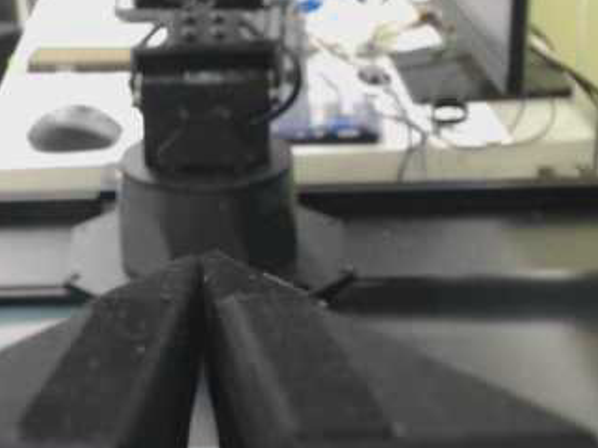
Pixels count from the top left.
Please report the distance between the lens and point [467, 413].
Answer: Estimated at 3.6 inches.
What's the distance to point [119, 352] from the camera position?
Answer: Approximately 4.2 inches.
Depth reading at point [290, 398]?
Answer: Close to 3.8 inches.
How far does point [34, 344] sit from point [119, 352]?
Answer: Best guess: 0.3 inches.
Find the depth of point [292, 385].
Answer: Somewhere near 3.9 inches.
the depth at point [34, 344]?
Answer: About 4.3 inches from the camera.
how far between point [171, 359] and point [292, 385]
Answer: They're about 0.8 inches apart.
